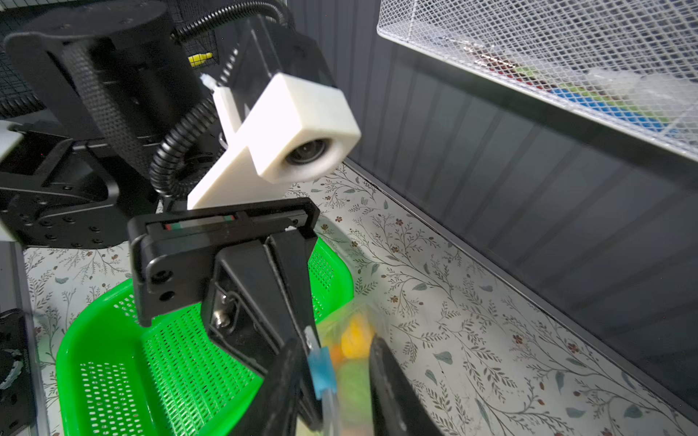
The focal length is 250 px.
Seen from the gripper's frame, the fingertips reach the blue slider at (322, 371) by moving 0.5 cm left, 1.1 cm down and 0.0 cm back.
